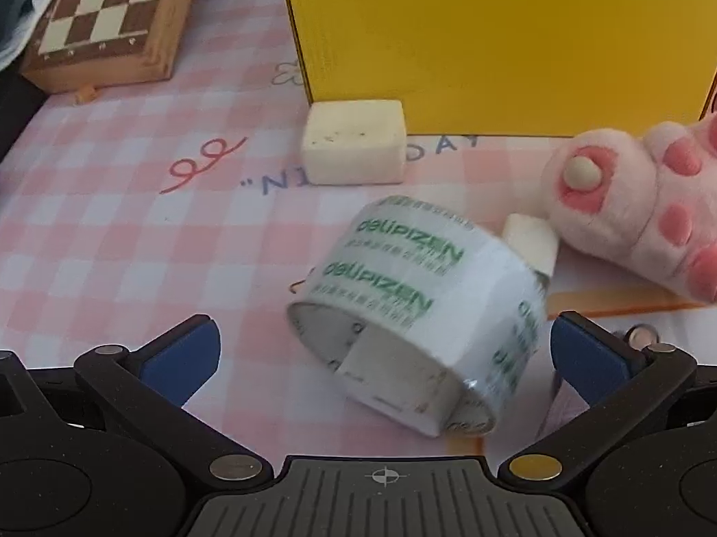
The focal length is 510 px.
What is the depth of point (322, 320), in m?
0.178
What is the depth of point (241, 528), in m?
0.048
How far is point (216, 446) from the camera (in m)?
0.064
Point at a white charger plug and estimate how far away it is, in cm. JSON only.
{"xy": [531, 239], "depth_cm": 21.5}
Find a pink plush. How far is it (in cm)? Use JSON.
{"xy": [668, 201], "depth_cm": 18.0}
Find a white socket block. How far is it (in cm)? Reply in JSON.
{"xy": [354, 141], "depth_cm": 26.4}
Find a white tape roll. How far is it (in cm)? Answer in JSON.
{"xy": [421, 318], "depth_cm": 13.6}
